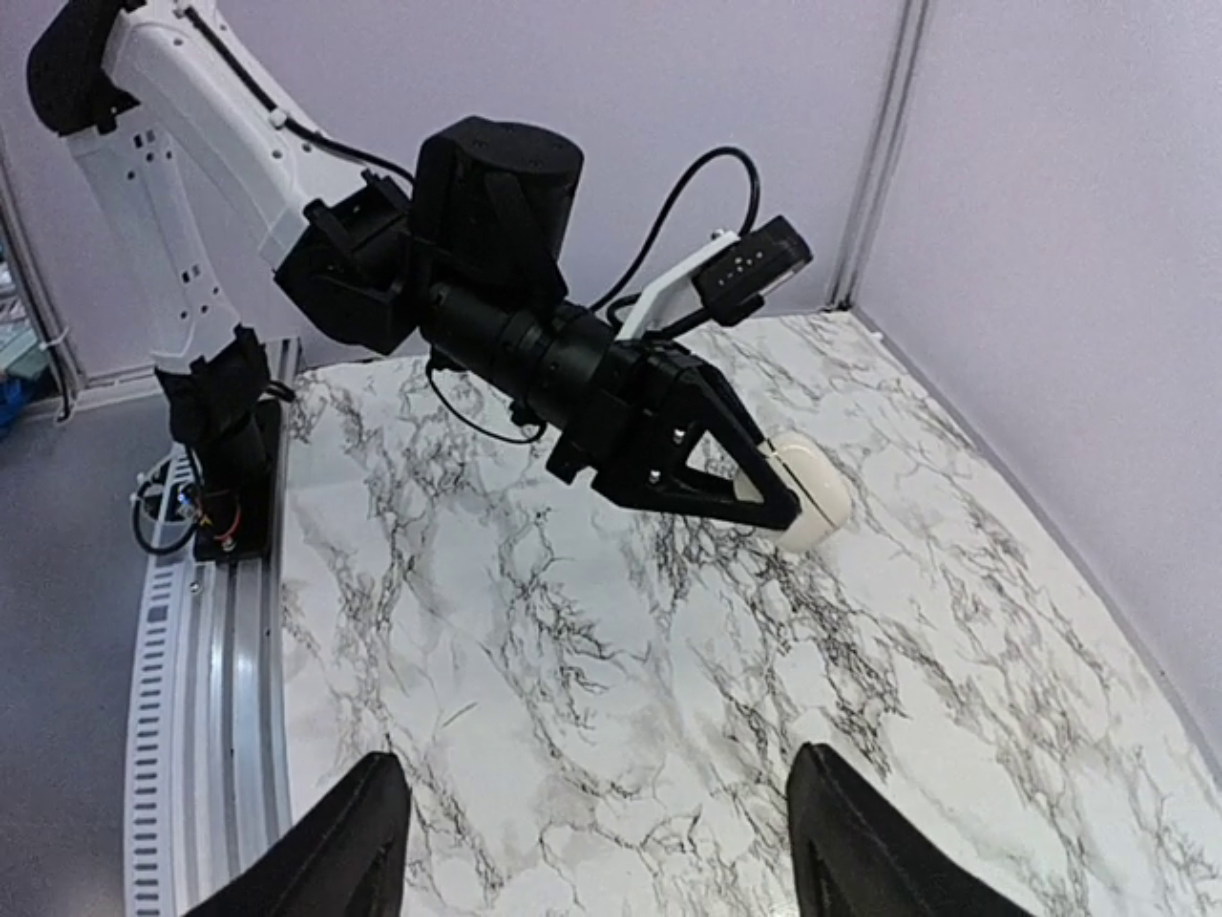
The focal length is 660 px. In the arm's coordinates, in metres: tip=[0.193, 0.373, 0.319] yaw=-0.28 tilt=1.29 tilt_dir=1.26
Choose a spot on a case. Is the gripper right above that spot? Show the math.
Case: pixel (806, 493)
Where the gripper would land: below the picture
Offset right in the picture ≈ 0.104 m
Offset up in the picture ≈ 0.165 m
Picture right, in the arm's axes = (cos(yaw), sin(yaw)) = (cos(-0.28), sin(-0.28)) = (0.961, -0.276)
Picture up, in the arm's axes = (-sin(yaw), cos(yaw)) = (0.276, 0.961)
Move = offset right · picture right + offset up · picture up = 0.104 · (0.961, -0.276) + 0.165 · (0.276, 0.961) = (0.145, 0.130) m
Target = tip + move = (0.193, 0.373) + (0.145, 0.130) = (0.338, 0.503) m
Length of the move = √(0.145² + 0.130²) = 0.195 m
Lined up (within 0.02 m)? 0.195 ≥ 0.02, so no
